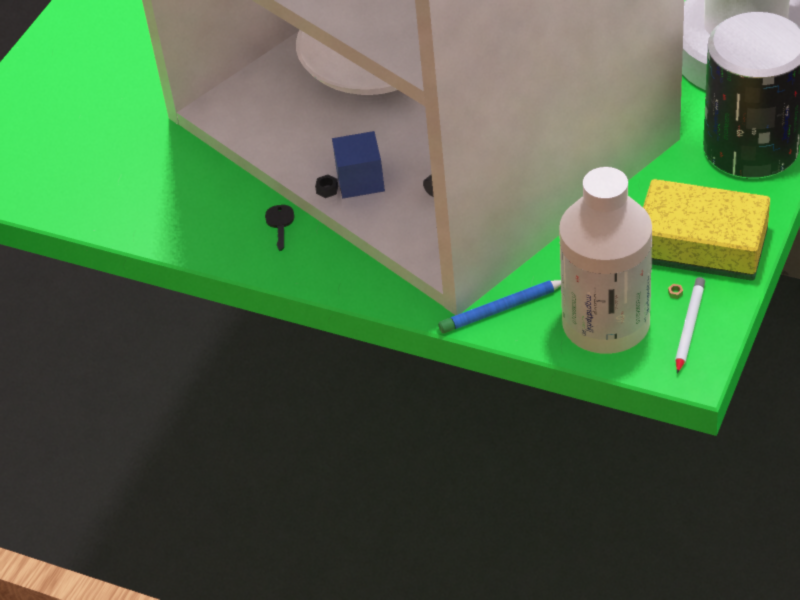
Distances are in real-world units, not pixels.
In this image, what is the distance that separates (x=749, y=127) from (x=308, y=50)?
1.225 feet

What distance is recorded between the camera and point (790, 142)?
1465 mm

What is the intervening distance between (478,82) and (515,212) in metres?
0.145

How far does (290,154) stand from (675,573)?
702 millimetres

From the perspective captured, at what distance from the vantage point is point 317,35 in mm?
1329

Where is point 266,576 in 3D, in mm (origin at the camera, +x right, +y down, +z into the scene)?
(-139, 289, 2013)

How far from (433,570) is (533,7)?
0.862 meters

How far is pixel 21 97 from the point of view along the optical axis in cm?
162.3

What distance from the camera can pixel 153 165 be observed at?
1.551 m

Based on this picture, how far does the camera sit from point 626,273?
131.9cm

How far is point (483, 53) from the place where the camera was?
1.270 metres

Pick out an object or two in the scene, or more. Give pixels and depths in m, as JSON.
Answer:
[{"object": "bottle", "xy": [605, 265], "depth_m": 1.310}, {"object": "pen", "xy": [498, 306], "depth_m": 1.405}]

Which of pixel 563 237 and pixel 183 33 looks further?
pixel 183 33

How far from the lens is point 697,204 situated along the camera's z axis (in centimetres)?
142.3

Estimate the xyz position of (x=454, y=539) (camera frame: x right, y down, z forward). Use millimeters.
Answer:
(57, 252, 2026)

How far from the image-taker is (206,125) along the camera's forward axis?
5.115 feet

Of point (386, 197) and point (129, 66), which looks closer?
point (386, 197)

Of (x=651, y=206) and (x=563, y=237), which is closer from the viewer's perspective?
(x=563, y=237)
